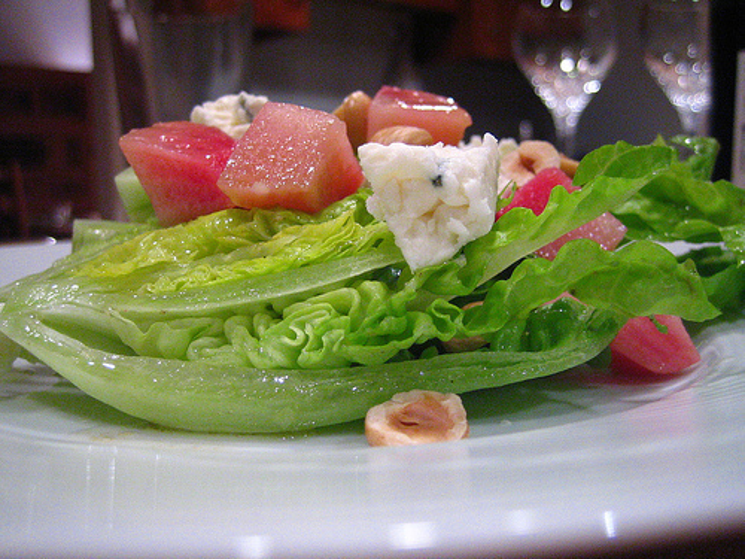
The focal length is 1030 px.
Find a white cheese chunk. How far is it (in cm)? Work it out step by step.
Position in the image: (432, 196)
Edges: (373, 190), (495, 200)
Size in pixels = sqrt((495 - 373)^2 + (200 - 190)^2) = 122 px
Physical size: about 1.7 cm
Depth = focal length * physical size / size in pixels = 1030 * 1.7 / 122 = 14.4 cm
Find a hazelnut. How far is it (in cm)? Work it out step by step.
Position in the image: (416, 419)
Edges: (365, 425), (465, 413)
Size in pixels = sqrt((465 - 365)^2 + (425 - 413)^2) = 101 px
Physical size: about 1.3 cm
Depth = focal length * physical size / size in pixels = 1030 * 1.3 / 101 = 13.3 cm
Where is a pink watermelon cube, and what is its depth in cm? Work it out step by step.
Position in the image: (291, 161)
Edges: (222, 172), (353, 152)
Size in pixels = sqrt((353 - 222)^2 + (172 - 152)^2) = 133 px
Physical size: about 2.1 cm
Depth = focal length * physical size / size in pixels = 1030 * 2.1 / 133 = 16.3 cm
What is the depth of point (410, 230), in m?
0.144
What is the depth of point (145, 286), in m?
0.159
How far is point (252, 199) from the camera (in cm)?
16.6
